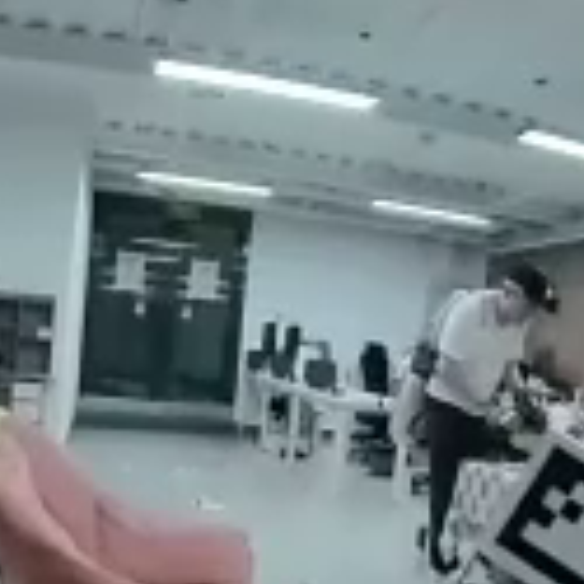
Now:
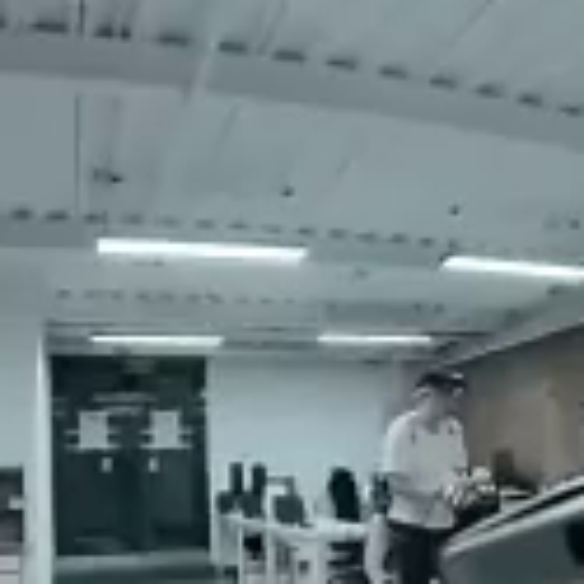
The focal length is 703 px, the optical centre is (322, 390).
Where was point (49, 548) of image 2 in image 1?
[73, 383]
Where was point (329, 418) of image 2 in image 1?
[372, 289]
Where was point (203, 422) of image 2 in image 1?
[242, 277]
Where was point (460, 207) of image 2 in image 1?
[546, 79]
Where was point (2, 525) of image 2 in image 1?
[27, 353]
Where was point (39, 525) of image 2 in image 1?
[66, 358]
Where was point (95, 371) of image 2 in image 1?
[138, 212]
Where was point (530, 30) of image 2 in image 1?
out of view
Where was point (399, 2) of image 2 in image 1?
out of view
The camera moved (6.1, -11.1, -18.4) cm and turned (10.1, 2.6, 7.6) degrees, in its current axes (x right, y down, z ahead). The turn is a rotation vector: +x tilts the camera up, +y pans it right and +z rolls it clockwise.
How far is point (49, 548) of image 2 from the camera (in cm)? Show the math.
In image 1: (73, 383)
Lens distortion: too large to triangulate
Estimated depth ≈ 512.9 cm
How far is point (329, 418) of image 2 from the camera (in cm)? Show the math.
In image 1: (372, 289)
Lens distortion: small
Without the rotation = (372, 289) rotated by (-10.1, -2.6, -7.6) degrees = (334, 410)
Shift in y = 410 - 418 = -8 px, too small to triangulate
Estimated depth ≈ 543.5 cm
